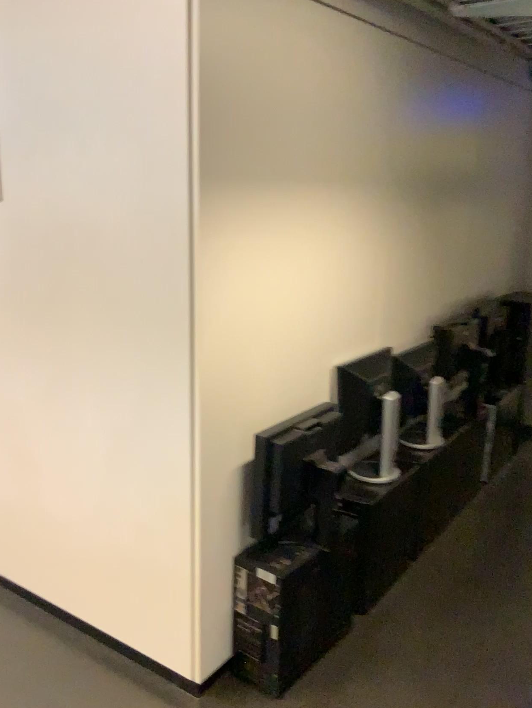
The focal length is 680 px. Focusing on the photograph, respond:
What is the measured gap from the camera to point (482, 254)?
3.76 meters

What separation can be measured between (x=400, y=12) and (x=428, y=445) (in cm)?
174

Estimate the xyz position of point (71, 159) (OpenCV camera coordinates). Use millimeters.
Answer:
(-562, -563, 1968)

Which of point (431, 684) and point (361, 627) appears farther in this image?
point (361, 627)

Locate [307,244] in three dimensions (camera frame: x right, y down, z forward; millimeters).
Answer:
(136, -358, 2248)

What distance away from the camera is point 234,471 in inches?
81.4

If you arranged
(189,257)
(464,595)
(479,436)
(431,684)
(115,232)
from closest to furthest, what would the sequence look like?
1. (189,257)
2. (115,232)
3. (431,684)
4. (464,595)
5. (479,436)

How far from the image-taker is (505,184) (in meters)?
3.67

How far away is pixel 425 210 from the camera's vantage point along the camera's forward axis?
304 cm

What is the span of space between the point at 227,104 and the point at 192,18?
0.75 feet

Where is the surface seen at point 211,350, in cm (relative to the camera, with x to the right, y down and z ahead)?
(-15, -1, 194)

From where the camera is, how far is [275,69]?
1.97 m

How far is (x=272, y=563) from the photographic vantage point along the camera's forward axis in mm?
2109

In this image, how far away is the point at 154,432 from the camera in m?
1.99

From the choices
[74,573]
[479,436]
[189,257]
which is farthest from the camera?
[479,436]

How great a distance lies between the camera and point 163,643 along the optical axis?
216cm

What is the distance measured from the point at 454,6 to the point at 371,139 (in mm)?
513

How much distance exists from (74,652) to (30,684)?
0.18 m

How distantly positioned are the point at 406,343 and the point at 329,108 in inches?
47.4

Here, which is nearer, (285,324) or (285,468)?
(285,468)

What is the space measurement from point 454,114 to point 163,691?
2.61 m

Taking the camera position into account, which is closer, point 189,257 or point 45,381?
point 189,257

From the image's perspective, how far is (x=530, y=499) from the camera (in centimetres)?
350
